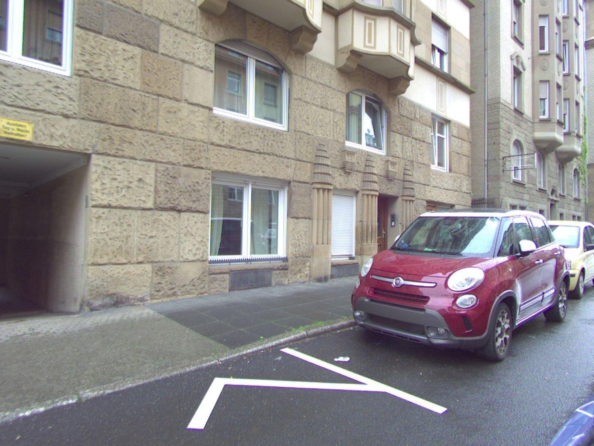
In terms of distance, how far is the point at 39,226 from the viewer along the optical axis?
8479mm

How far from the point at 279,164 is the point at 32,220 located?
6.14 metres

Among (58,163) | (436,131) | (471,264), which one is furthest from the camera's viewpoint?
(436,131)

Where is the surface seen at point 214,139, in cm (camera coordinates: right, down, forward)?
(-153, -149, 714)

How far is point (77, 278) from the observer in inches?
241

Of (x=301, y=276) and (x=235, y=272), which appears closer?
(x=235, y=272)

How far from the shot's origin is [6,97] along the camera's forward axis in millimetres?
4943

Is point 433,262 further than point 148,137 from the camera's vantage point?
No

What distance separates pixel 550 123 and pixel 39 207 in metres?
22.1

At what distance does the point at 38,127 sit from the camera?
5177 millimetres

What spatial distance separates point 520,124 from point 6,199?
829 inches

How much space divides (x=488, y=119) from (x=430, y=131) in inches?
253

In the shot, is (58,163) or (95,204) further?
(58,163)

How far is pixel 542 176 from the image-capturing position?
21.5 metres

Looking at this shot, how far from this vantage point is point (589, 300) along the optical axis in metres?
7.82

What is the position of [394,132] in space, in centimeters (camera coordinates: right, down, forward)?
(278, -249, 1134)

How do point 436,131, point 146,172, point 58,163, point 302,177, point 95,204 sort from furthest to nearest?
1. point 436,131
2. point 302,177
3. point 58,163
4. point 146,172
5. point 95,204

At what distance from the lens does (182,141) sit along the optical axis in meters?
6.70

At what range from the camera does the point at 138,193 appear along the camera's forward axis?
6147mm

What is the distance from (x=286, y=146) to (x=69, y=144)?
4.25 metres

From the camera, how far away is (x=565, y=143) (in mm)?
22691

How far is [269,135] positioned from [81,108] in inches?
142

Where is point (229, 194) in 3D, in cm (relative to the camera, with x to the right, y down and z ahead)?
(-196, -79, 1113)
